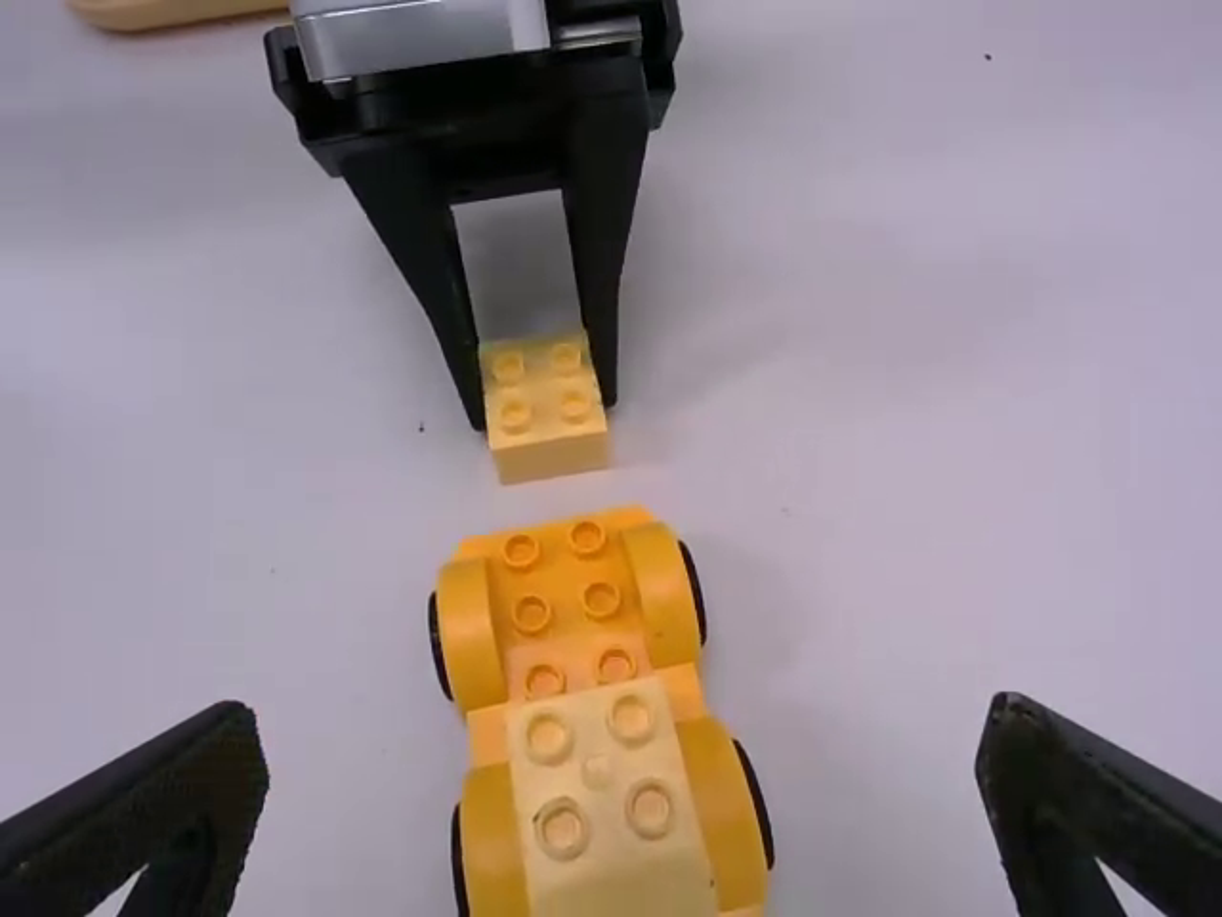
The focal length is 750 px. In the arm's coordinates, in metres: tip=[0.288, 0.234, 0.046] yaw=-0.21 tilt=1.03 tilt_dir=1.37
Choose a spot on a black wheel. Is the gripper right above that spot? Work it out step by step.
Black wheel: at (753, 784)
Spot straight below the gripper: (622, 802)
Error right in the image ≈ 0.026 m
Error up in the image ≈ 0.006 m
Image right, in the arm's axes = (cos(yaw), sin(yaw)) = (cos(-0.21), sin(-0.21)) = (0.978, -0.208)
Image up, in the arm's axes = (-sin(yaw), cos(yaw)) = (0.208, 0.978)
Move = error right * image right + error up * image up = 0.026 * (0.978, -0.208) + 0.006 * (0.208, 0.978) = (0.027, 0.000) m
New position = tip + move = (0.288, 0.234) + (0.027, 0.000) = (0.315, 0.234) m
Distance to move = sqrt(0.027^2 + 0.000^2) = 0.027 m
Lined up (within 0.02 m)? 0.027 >= 0.02, so no
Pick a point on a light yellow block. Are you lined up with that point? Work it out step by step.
Light yellow block: at (545, 411)
Spot straight below the gripper: (622, 802)
Error right in the image ≈ -0.019 m
Error up in the image ≈ 0.100 m
Image right, in the arm's axes = (cos(yaw), sin(yaw)) = (cos(-0.21), sin(-0.21)) = (0.978, -0.208)
Image up, in the arm's axes = (-sin(yaw), cos(yaw)) = (0.208, 0.978)
Move = error right * image right + error up * image up = -0.019 * (0.978, -0.208) + 0.100 * (0.208, 0.978) = (0.002, 0.102) m
New position = tip + move = (0.288, 0.234) + (0.002, 0.102) = (0.290, 0.336) m
Distance to move = sqrt(0.002^2 + 0.102^2) = 0.102 m
Lined up (within 0.02 m)? 0.102 >= 0.02, so no
